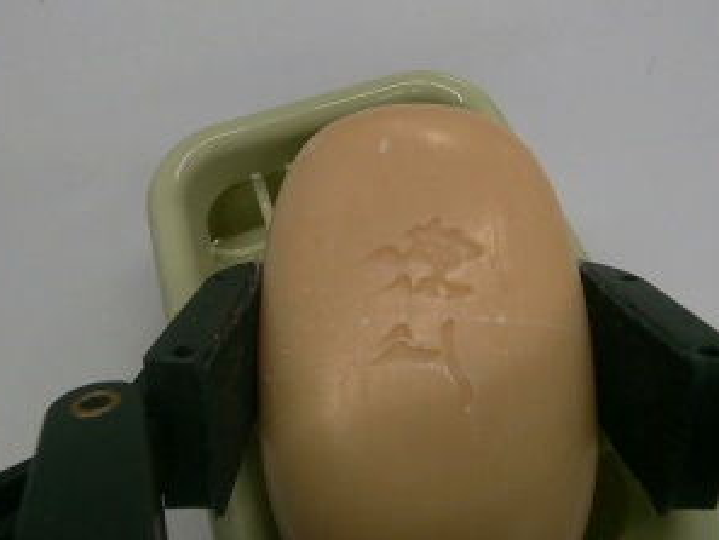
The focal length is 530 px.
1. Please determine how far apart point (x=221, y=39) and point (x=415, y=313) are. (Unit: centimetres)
About 14.3 cm.
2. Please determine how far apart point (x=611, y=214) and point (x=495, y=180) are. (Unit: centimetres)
About 7.7 cm.
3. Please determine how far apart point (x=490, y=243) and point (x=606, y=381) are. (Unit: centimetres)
About 2.9 cm.
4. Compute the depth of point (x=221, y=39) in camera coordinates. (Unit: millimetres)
About 179 mm.
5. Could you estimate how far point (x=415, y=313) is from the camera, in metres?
About 0.077 m.
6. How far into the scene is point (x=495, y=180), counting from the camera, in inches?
About 3.4 in.
